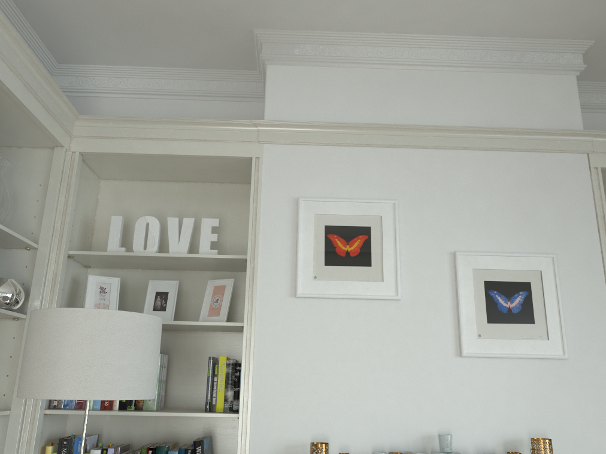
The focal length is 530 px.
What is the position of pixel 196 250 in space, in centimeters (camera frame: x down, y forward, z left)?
(13, 294, 59)

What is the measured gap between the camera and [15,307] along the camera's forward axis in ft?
7.56

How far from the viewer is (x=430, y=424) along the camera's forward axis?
92.9 inches

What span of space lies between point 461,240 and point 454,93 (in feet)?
2.69

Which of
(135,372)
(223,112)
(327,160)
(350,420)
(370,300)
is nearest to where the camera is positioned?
(135,372)

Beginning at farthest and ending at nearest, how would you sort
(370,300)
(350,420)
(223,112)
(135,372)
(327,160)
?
(223,112) > (327,160) > (370,300) > (350,420) > (135,372)

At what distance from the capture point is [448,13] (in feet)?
8.79

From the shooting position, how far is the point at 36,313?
1678 mm

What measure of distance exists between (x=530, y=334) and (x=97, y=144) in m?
2.30

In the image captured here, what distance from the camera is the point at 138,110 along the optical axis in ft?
10.5

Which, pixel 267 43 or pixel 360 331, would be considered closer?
pixel 360 331

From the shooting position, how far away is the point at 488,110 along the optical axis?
9.22 ft

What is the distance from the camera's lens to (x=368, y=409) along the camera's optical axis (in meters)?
2.37

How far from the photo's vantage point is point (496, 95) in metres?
2.84

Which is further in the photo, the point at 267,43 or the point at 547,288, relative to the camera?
the point at 267,43

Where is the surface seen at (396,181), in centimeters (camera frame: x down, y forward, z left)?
(-23, 268, -47)

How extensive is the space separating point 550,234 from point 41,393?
2307 mm

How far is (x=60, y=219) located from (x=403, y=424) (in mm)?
1876

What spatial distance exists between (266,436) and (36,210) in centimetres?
152

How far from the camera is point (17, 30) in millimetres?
2807

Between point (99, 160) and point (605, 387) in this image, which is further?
point (99, 160)

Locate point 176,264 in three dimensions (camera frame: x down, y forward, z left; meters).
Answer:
(0.19, 2.75, 0.65)

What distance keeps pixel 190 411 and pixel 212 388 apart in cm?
15
